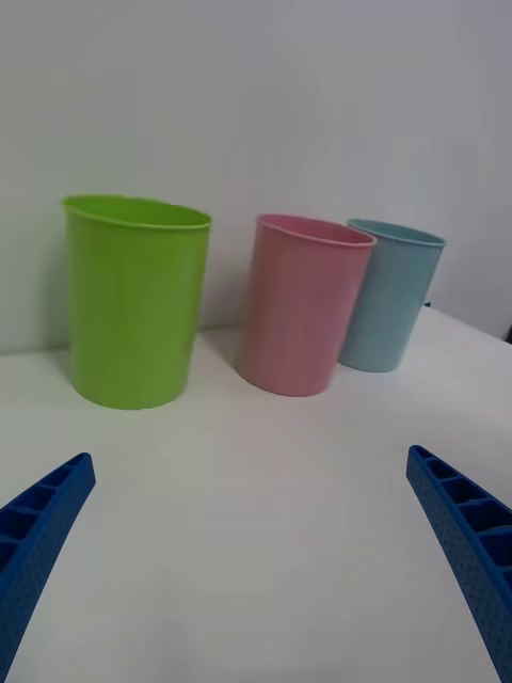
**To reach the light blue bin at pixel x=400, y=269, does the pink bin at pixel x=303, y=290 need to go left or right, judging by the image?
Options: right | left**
right

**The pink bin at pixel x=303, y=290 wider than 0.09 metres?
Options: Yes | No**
Yes

